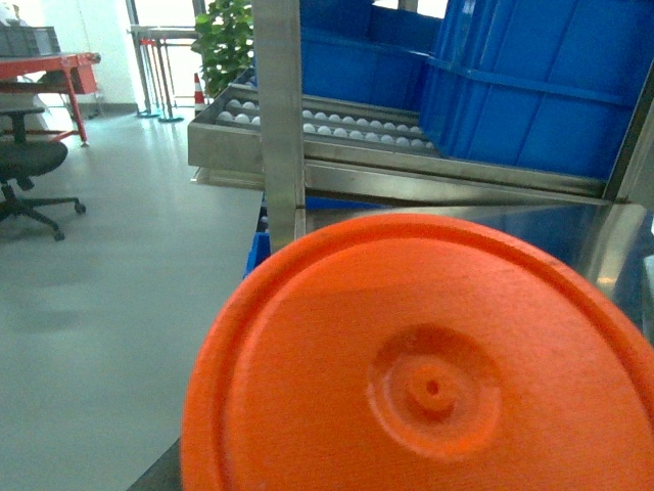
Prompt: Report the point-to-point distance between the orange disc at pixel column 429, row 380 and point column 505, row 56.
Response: 78.8cm.

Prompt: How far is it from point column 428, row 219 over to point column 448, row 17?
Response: 90.9cm.

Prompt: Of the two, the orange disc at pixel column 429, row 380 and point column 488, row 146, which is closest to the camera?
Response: The orange disc at pixel column 429, row 380.

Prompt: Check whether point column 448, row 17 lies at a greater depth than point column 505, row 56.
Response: Yes.

